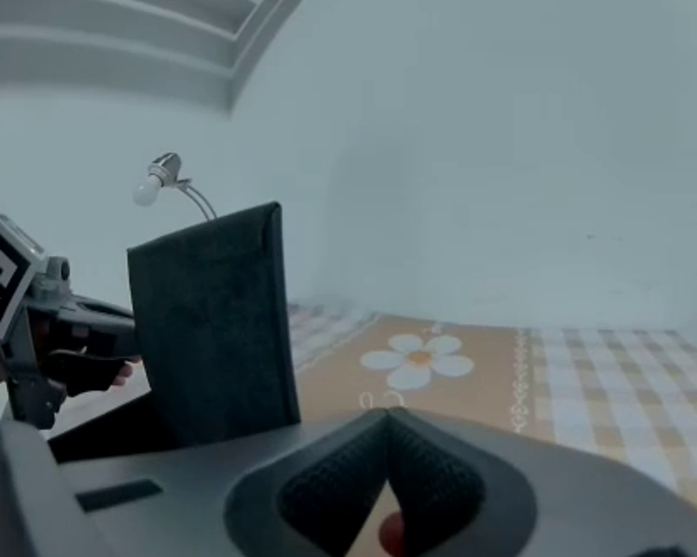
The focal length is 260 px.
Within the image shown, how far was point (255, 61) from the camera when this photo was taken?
2.365ft

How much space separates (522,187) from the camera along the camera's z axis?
0.39 metres

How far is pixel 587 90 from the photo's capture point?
0.911 ft

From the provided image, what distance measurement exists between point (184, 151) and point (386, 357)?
2.876 ft

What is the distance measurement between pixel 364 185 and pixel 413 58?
1.030 ft

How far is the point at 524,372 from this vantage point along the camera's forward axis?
0.946ft

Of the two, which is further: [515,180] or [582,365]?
[515,180]

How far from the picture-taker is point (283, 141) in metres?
0.70

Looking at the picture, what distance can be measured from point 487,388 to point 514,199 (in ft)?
1.12

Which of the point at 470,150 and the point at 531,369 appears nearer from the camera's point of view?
the point at 531,369

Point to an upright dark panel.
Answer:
[216,325]

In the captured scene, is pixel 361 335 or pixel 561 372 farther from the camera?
pixel 361 335

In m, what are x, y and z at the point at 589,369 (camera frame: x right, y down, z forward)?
(0.330, 0.129, 0.252)

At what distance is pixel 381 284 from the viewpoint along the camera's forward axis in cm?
59.7

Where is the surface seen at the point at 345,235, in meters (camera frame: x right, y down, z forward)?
(-0.007, -0.107, 0.629)

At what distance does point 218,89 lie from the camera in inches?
31.25

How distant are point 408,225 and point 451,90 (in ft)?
0.98

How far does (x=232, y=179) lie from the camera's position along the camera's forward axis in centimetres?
86.4
